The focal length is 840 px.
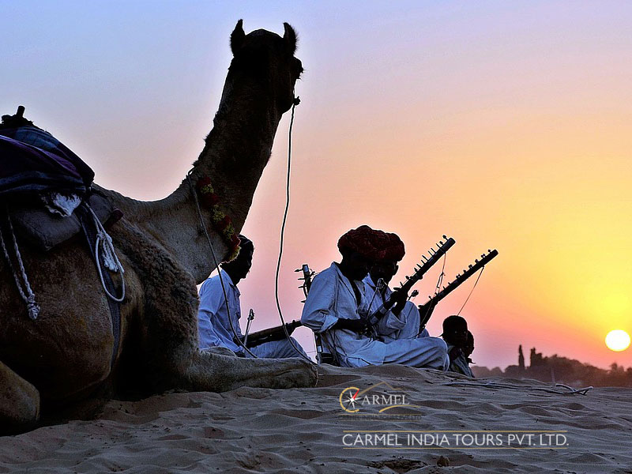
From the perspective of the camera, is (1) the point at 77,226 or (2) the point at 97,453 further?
(1) the point at 77,226

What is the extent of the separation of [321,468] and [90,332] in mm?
1572

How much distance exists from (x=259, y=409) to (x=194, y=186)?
1764mm

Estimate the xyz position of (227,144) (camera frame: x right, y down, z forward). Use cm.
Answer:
(-61, -64, 579)

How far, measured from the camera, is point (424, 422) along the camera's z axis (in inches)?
177

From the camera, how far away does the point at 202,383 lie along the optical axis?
518 centimetres

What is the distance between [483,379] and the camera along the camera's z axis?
7.71 m

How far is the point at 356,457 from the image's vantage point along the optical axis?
362 centimetres

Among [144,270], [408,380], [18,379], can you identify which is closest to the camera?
[18,379]

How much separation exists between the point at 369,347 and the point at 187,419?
476 centimetres

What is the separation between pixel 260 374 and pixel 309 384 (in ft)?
1.33

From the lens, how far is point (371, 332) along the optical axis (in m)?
9.70

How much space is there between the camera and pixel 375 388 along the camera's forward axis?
18.8ft

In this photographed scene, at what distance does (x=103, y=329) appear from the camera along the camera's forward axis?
4418 millimetres

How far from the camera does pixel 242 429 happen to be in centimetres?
416

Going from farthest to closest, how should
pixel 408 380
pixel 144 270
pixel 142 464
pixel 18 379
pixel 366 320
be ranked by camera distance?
pixel 366 320 → pixel 408 380 → pixel 144 270 → pixel 18 379 → pixel 142 464

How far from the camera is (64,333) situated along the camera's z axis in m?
4.18

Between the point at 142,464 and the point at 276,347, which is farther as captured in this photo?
the point at 276,347

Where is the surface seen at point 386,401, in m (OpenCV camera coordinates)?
(0.44, 1.02, 5.20)

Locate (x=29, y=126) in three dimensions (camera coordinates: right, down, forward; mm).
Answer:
(-1668, -642, 4875)

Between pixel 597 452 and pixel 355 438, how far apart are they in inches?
45.6

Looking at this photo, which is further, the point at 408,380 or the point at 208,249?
the point at 408,380

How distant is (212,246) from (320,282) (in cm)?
391
